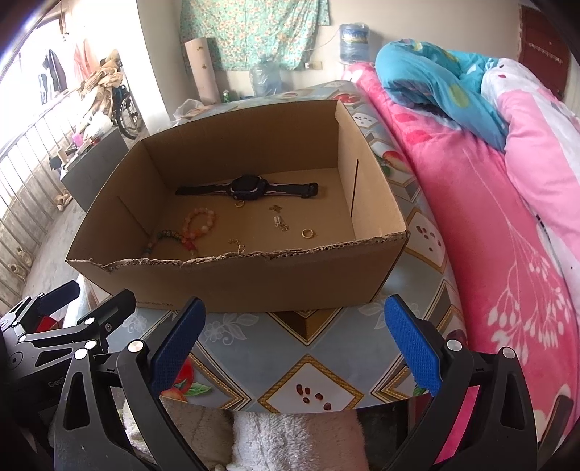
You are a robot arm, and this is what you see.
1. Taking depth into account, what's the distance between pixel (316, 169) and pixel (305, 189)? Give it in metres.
roughly 0.051 m
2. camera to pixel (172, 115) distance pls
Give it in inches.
That's 56.5 in.
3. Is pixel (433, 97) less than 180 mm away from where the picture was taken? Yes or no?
No
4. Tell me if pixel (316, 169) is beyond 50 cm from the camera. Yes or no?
No
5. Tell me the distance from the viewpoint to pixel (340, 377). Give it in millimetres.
Its depth is about 168 mm.
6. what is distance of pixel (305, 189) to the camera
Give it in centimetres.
About 29.6 cm.
